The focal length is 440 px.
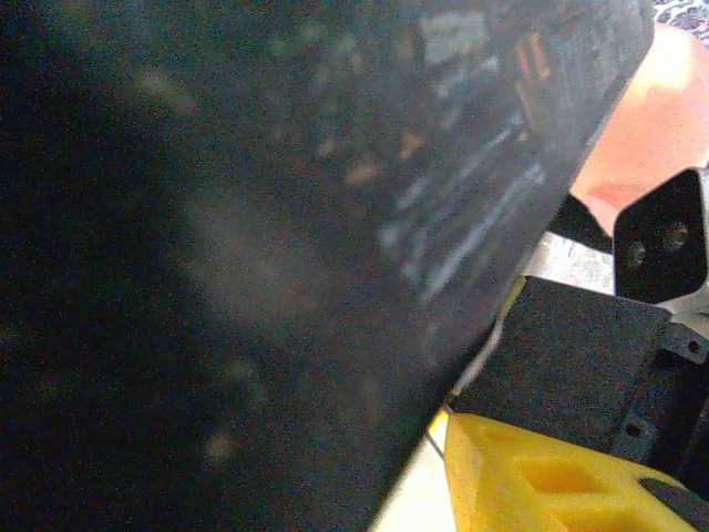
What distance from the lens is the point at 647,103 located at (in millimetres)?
180

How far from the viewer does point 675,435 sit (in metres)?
0.098

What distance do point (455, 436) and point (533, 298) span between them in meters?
0.037

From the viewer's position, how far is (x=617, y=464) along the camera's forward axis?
2.61 inches

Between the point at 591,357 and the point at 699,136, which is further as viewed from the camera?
the point at 699,136

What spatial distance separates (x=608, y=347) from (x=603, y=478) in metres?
0.041

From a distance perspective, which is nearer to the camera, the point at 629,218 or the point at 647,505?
the point at 647,505

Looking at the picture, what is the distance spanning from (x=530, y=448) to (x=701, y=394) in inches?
2.26

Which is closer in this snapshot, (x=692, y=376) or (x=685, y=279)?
(x=692, y=376)

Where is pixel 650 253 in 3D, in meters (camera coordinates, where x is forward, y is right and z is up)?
(0.146, 0.102, 0.004)

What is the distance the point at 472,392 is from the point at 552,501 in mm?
35

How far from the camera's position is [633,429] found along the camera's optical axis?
0.096 metres

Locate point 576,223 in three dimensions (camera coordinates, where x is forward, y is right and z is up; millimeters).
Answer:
(215, 113, 21)

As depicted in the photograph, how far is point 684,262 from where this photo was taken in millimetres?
132

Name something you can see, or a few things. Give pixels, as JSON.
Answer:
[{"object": "box wall", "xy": [277, 222]}]

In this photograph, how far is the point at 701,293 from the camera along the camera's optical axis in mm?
124

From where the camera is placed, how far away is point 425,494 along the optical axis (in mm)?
165

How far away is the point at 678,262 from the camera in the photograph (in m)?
0.134
